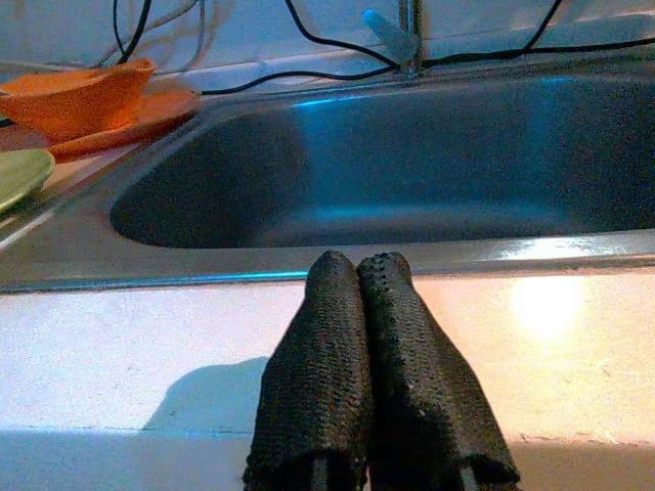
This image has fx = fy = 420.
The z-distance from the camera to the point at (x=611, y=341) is 0.109 m.
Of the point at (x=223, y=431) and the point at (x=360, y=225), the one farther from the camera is the point at (x=360, y=225).
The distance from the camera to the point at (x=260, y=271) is 0.158 m.
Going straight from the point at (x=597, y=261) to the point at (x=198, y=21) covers 0.561 m.
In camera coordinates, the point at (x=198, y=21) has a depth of 0.534 m.
